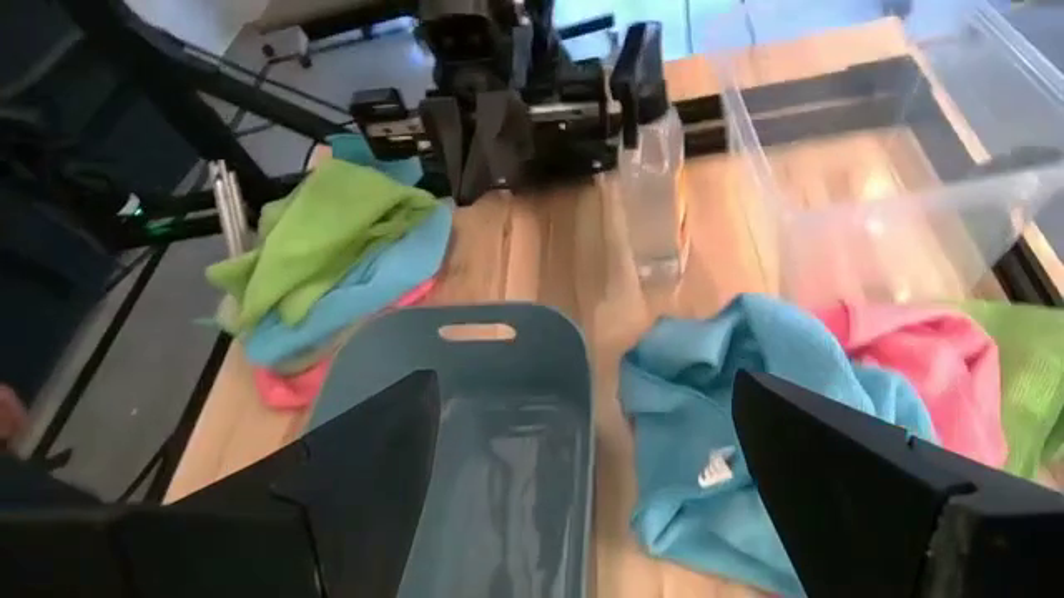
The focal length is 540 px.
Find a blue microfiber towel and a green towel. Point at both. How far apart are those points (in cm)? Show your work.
Blue microfiber towel: pixel (401, 264), depth ≈ 52.4 cm
Green towel: pixel (349, 210), depth ≈ 51.7 cm
Gap in the image plane ≈ 7.1 cm
Depth gap = 52.4 - 51.7 = 0.7 cm
Straight-line distance = sqrt(gap in the image plane^2 + depth gap^2) = sqrt(7.1^2 + 0.7^2) = 7.1 cm
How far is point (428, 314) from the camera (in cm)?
39.1
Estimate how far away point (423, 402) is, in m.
0.09
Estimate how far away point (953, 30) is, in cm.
41.1
